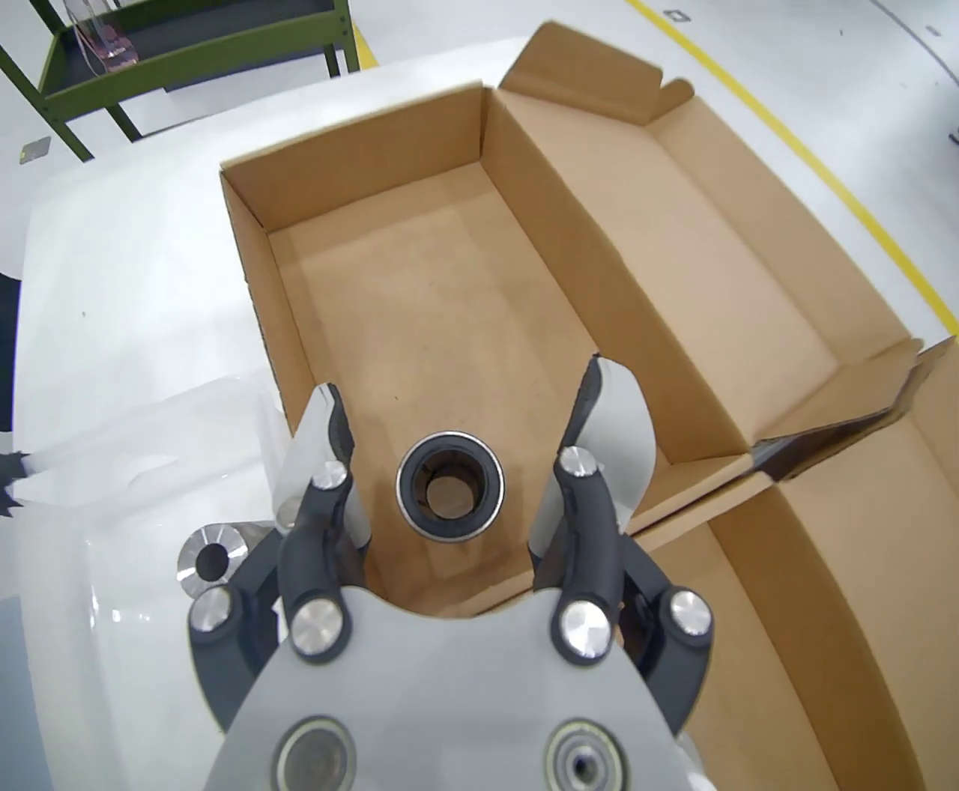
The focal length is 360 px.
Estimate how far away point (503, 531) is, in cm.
22.2
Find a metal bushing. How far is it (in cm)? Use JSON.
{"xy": [451, 485], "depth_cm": 23.0}
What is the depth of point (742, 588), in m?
0.21
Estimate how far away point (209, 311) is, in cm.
28.2
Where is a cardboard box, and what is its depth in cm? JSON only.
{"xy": [444, 256], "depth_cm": 29.0}
